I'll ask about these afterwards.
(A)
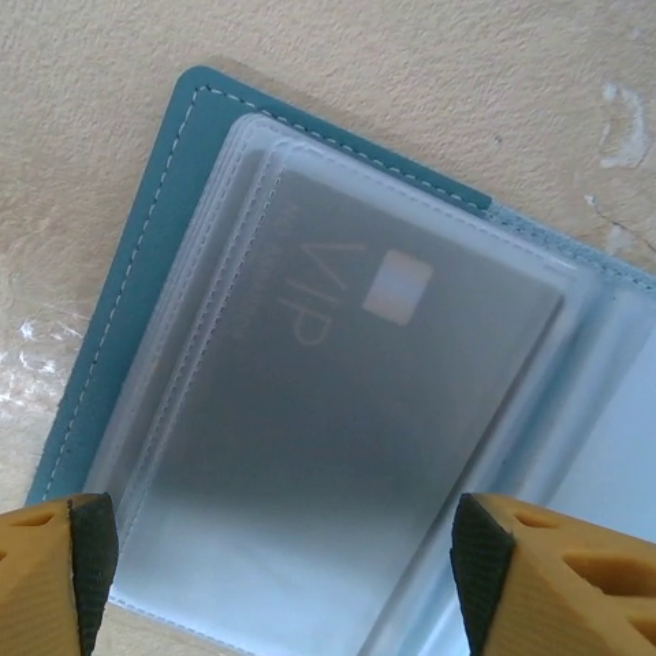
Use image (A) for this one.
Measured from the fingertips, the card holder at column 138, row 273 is 5.1 cm away.
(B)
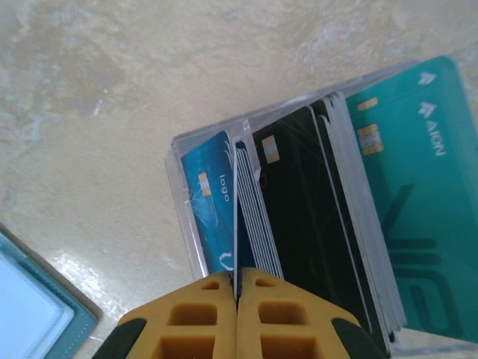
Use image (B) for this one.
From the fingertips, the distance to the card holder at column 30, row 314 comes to 15.1 cm.
